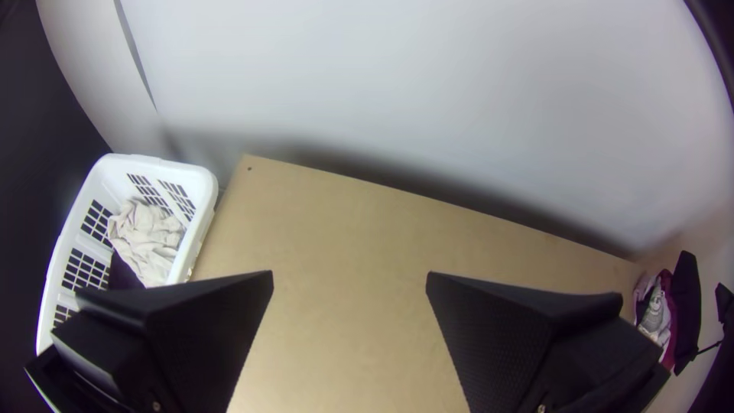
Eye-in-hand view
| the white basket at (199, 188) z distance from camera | 36.6 cm. |
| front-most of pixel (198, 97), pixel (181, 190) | Pixel (181, 190). |
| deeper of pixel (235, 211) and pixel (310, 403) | Pixel (235, 211). |
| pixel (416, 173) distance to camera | 53.2 cm. |
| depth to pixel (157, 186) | 42.8 cm. |
